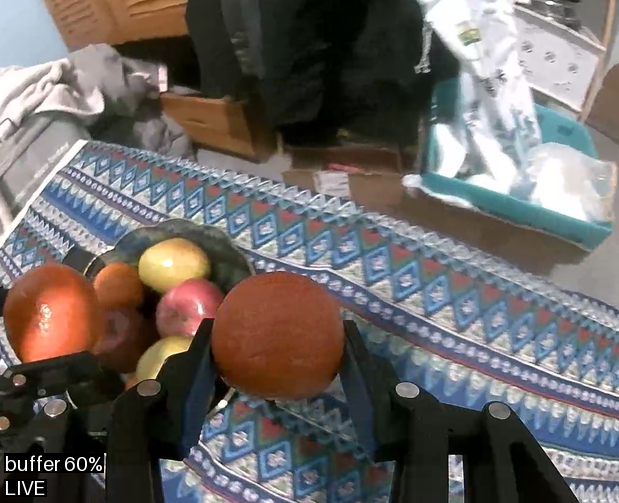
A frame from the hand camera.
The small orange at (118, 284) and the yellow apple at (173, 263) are 7.0 centimeters apart.
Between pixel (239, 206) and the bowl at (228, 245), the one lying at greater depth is pixel (239, 206).
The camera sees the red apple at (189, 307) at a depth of 26.5 centimeters.
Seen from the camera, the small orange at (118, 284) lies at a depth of 29.9 centimeters.
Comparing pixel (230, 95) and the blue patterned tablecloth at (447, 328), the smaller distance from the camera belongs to the blue patterned tablecloth at (447, 328).
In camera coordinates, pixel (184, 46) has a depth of 79.2 centimeters.
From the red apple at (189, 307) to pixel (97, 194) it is 31.8 centimeters.
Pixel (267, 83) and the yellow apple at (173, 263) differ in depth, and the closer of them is the yellow apple at (173, 263).
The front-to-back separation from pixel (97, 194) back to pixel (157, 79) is 36.8 centimeters.
